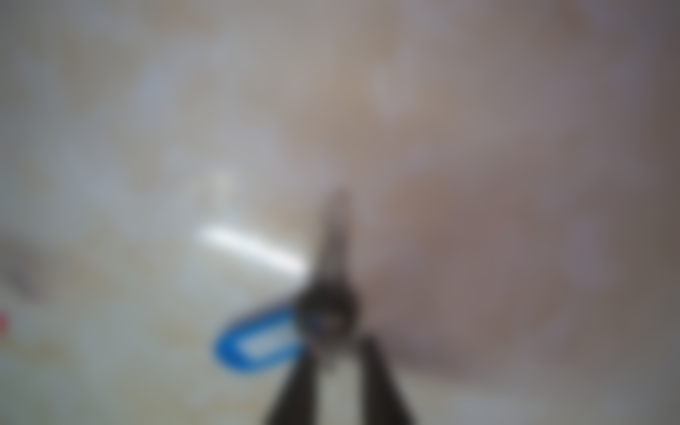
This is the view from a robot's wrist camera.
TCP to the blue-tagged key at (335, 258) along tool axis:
0.010m
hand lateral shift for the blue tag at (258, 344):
left: 0.034m
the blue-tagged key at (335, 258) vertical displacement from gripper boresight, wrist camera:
up: 0.034m
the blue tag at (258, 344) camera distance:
0.103m
